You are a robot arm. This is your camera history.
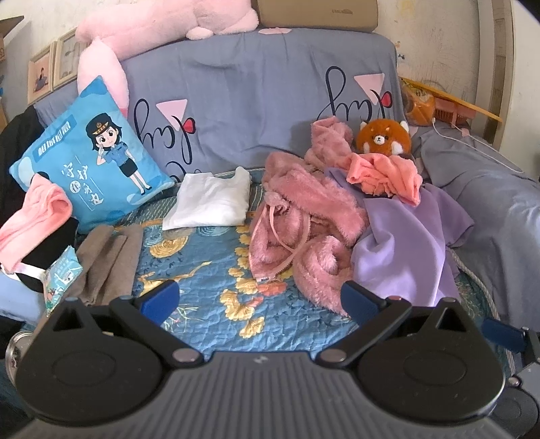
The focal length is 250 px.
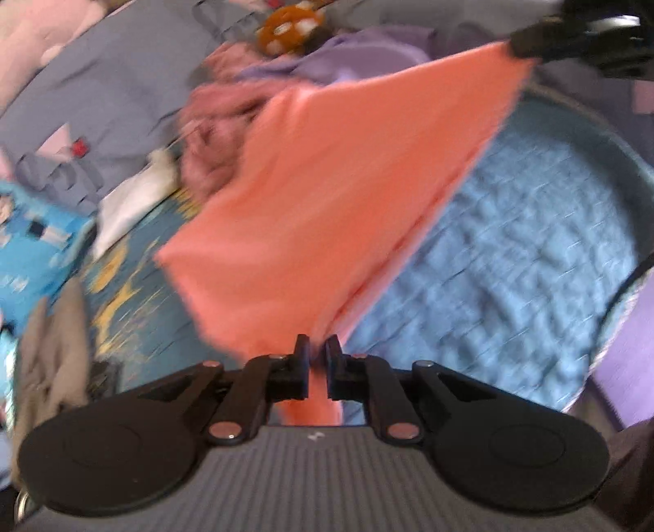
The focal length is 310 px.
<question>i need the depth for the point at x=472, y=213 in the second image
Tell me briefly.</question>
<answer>It's about 21.8 centimetres away.</answer>
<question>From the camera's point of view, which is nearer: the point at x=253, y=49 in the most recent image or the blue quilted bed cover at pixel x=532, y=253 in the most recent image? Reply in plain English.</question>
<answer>Going with the blue quilted bed cover at pixel x=532, y=253 in the most recent image.</answer>
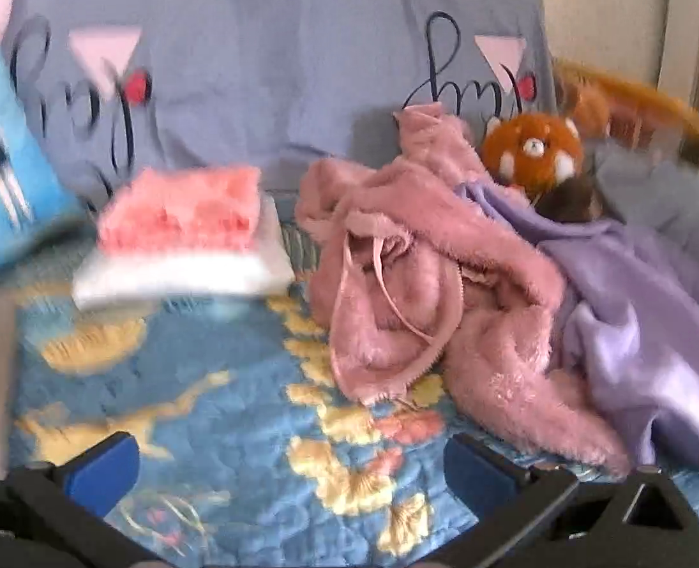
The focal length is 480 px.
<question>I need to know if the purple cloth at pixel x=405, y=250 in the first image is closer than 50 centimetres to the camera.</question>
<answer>Yep.</answer>
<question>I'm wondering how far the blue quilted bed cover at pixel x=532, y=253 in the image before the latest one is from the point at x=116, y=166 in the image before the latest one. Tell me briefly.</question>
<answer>I'd say 76.5 centimetres.</answer>
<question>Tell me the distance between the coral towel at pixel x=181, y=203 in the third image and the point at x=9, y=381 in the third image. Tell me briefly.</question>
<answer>Around 23.3 centimetres.</answer>
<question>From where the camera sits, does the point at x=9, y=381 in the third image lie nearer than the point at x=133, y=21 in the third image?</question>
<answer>Yep.</answer>
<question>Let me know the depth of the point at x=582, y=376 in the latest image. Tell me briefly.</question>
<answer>Maybe 32.2 centimetres.</answer>
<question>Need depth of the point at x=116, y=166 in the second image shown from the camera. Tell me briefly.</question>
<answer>The depth is 56.9 centimetres.</answer>
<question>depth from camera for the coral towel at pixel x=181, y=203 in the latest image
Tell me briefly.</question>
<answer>It's 43.8 centimetres away.</answer>
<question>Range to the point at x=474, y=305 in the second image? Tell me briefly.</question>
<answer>That's 17.9 centimetres.</answer>
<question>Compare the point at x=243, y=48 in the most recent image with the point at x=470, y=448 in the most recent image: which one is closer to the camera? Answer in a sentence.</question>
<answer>The point at x=470, y=448 in the most recent image is in front.</answer>
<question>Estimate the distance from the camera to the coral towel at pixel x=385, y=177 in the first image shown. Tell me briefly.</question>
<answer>I'd estimate 46.7 centimetres.</answer>
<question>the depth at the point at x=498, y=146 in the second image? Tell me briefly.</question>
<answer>Approximately 25.5 centimetres.</answer>
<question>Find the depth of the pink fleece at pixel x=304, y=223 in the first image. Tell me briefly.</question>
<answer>About 47.0 centimetres from the camera.</answer>
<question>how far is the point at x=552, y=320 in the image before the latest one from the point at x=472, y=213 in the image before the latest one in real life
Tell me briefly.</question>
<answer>About 10.6 centimetres.</answer>
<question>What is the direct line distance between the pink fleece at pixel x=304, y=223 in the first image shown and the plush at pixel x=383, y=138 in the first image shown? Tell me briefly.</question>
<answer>Just about 31.7 centimetres.</answer>
